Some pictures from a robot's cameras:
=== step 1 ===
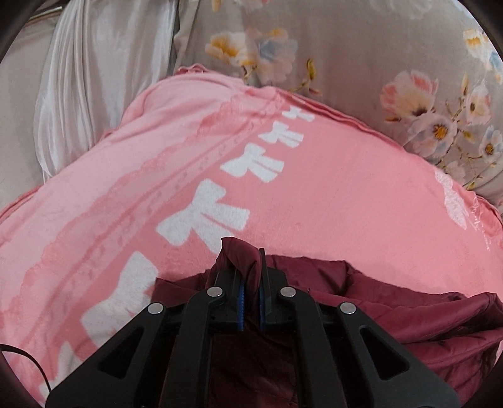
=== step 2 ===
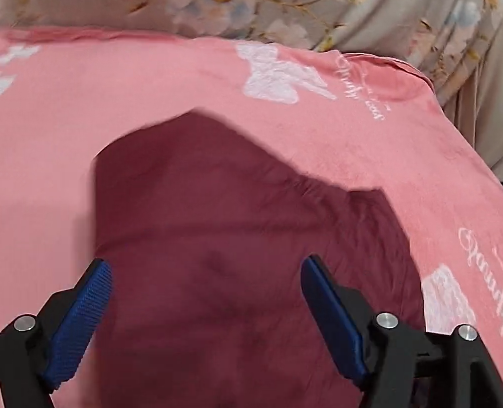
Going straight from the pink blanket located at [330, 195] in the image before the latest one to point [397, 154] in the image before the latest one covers 34.9 cm.
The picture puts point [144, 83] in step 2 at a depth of 48.6 cm.
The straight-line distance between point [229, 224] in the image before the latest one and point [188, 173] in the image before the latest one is 12.0 cm.
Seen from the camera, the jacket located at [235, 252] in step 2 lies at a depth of 19.1 cm.
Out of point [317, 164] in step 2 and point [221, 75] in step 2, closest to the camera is point [317, 164] in step 2.
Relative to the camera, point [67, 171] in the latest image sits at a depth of 31.9 cm.
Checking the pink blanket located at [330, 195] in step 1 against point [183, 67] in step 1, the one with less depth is the pink blanket located at [330, 195] in step 1.
